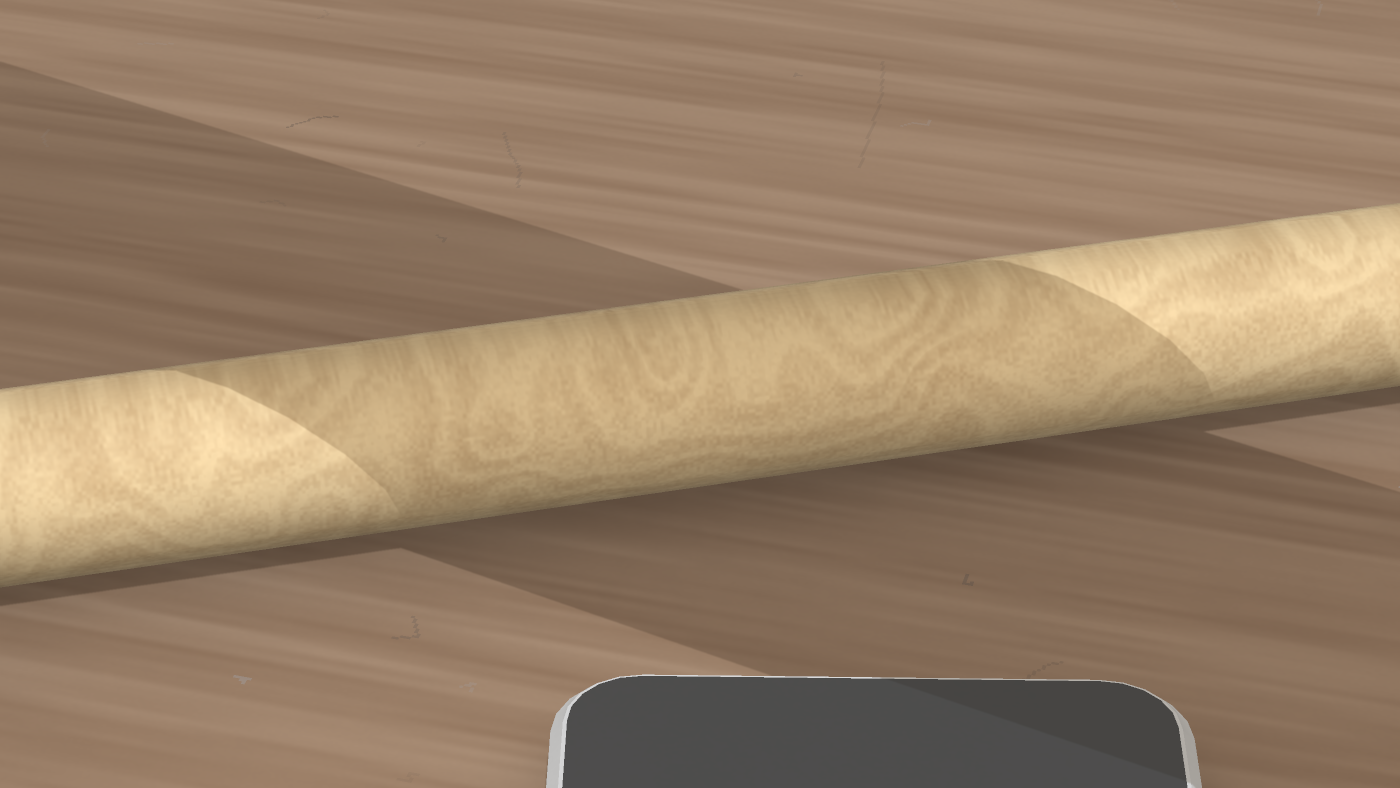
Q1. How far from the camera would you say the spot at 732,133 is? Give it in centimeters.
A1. 57.6

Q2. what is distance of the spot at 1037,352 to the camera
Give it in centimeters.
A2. 48.9

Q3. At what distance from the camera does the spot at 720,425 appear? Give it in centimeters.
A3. 48.1

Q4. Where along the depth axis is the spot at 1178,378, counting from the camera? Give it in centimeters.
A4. 49.5

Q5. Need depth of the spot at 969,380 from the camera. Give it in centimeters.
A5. 48.7

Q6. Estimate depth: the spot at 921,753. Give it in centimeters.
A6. 43.6

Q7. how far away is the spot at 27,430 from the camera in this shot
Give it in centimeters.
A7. 46.3

